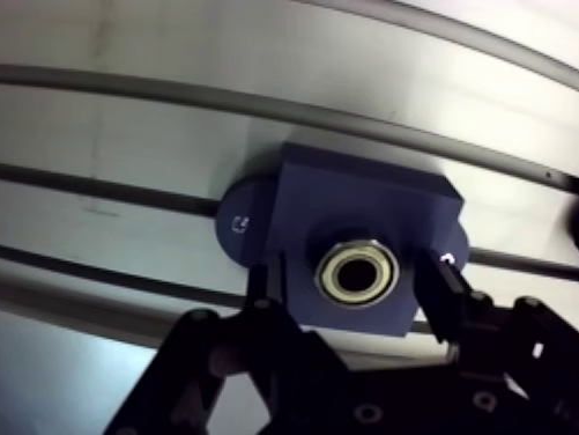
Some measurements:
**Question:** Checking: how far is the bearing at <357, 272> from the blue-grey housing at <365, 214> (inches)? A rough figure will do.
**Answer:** 1

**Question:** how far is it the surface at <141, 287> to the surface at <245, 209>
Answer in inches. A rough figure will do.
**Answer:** 3

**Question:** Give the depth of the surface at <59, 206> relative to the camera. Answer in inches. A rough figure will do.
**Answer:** 8

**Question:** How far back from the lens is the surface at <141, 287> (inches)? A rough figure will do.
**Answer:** 9

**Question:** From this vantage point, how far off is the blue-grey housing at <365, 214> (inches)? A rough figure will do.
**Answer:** 7

